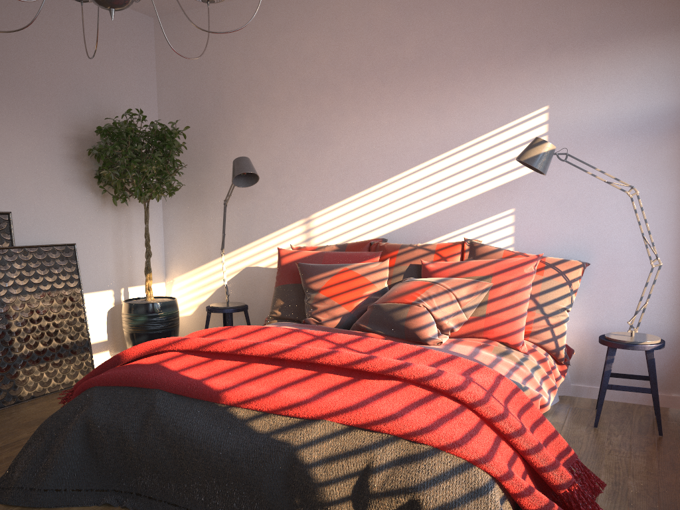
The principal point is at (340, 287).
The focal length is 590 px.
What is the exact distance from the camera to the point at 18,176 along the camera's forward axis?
4.05 metres

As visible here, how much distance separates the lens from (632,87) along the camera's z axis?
11.5 ft

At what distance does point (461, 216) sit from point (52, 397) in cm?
303

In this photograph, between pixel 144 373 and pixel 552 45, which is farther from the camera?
pixel 552 45

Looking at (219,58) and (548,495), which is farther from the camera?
(219,58)

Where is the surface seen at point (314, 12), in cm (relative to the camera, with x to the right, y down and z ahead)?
(-19, -205, 439)

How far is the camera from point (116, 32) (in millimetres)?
4744

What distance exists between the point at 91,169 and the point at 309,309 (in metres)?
2.25

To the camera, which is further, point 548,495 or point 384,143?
point 384,143

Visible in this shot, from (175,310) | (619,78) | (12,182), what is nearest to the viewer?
(619,78)

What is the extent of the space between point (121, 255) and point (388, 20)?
279cm

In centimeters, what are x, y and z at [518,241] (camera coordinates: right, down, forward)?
(118, -30, 390)

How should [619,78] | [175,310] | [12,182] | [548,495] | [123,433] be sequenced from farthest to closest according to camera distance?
[175,310] → [12,182] → [619,78] → [123,433] → [548,495]

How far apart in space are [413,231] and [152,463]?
252 centimetres

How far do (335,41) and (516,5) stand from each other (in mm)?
1304

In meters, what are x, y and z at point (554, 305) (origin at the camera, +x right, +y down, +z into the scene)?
(1.25, 0.11, 3.42)

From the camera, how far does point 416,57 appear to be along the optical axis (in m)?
4.08

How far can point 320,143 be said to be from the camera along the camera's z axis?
449 centimetres

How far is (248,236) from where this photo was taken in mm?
4888

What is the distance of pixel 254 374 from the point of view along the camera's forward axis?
2.47 metres

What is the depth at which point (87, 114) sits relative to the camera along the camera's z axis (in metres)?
4.53

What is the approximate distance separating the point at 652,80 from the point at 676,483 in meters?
2.28

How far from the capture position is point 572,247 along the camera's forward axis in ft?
12.3
